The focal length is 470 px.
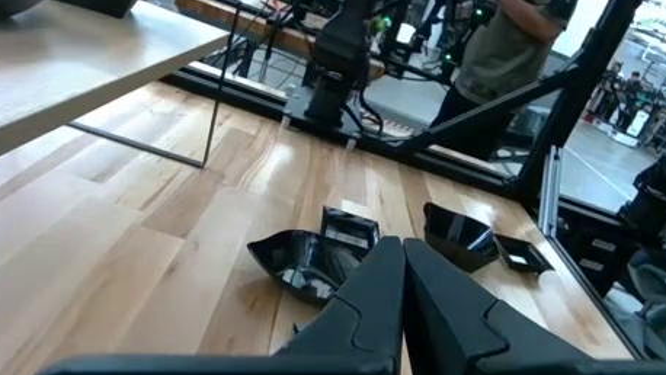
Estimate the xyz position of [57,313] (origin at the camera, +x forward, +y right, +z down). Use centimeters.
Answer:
(30.4, -17.1, 7.8)

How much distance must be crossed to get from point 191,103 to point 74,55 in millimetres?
439

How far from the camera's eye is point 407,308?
0.286ft

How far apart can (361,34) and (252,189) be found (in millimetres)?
310

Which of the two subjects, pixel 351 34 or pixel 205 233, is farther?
pixel 351 34

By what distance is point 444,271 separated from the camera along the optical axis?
0.279ft

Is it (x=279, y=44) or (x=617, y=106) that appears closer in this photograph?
(x=279, y=44)

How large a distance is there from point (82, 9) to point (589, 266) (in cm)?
92.0

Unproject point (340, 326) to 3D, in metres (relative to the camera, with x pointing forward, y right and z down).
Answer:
(0.065, 0.001, 0.019)

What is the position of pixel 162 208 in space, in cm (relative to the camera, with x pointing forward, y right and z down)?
(44.4, -15.6, 1.9)

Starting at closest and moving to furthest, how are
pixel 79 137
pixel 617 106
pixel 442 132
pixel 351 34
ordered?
pixel 79 137
pixel 351 34
pixel 442 132
pixel 617 106

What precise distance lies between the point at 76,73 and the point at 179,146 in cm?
31.5

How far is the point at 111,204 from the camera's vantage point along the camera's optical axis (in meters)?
0.42

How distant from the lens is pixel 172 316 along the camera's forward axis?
33.1 cm

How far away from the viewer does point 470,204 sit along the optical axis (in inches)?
29.15

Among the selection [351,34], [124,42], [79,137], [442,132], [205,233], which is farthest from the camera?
[442,132]

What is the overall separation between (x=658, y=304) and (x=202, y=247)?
282.2 centimetres

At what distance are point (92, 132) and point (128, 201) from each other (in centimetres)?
14.3

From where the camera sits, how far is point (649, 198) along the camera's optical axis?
0.85 metres

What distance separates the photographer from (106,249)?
1.219 ft

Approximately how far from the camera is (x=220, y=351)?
0.32 meters

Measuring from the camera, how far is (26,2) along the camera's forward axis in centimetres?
27.8

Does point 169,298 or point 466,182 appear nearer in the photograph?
point 169,298
